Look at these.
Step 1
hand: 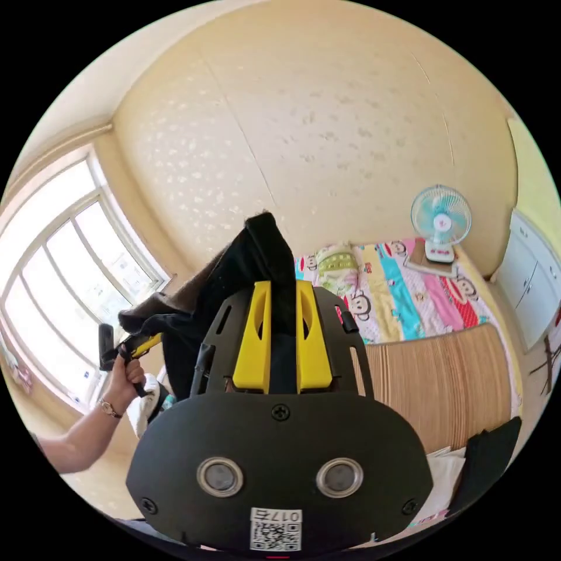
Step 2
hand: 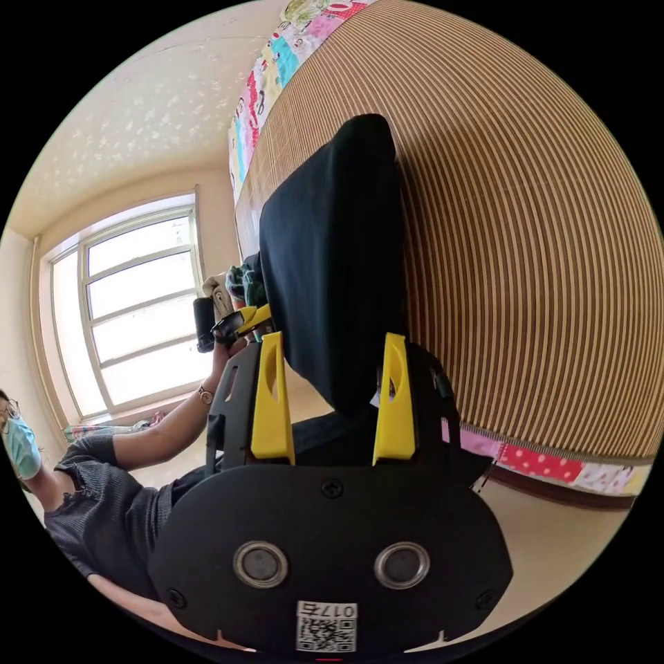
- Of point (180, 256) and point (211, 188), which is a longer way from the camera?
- Point (180, 256)
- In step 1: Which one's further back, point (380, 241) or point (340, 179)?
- Point (380, 241)
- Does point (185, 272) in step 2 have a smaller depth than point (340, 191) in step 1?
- No
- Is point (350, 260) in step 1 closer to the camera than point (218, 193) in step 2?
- Yes
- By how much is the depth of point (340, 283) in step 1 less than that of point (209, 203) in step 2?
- 25.5 cm
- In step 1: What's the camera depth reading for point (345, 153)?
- 78.6 cm
